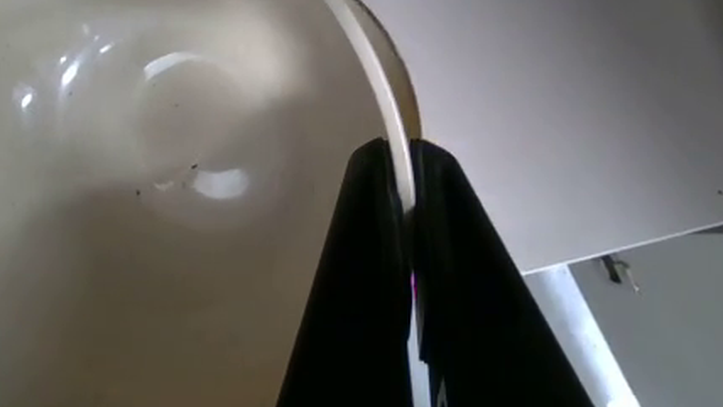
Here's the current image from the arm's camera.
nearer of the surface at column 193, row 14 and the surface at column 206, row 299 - The surface at column 193, row 14
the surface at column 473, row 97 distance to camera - 20 cm
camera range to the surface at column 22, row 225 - 17 cm
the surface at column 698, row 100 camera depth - 20 cm
